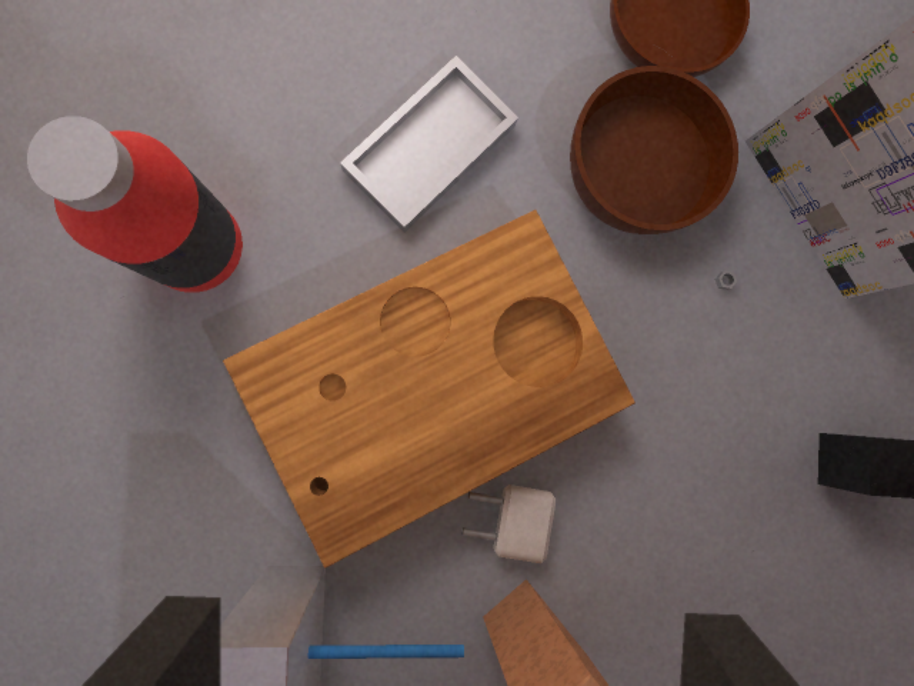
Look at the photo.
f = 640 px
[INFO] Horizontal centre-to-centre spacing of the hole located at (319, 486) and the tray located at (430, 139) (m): 0.19
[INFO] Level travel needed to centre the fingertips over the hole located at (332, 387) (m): 0.07
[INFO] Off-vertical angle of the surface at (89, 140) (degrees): 90
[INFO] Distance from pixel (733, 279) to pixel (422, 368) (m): 0.19
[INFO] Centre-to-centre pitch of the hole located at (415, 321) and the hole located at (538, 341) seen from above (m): 0.06
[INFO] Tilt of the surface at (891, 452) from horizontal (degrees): 0
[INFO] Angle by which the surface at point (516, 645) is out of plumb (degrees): 0
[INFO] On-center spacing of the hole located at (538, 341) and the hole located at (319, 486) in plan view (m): 0.13
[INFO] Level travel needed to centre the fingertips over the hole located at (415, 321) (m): 0.09
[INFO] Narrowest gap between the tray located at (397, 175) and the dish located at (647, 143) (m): 0.03
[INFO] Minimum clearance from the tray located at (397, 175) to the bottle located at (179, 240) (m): 0.06
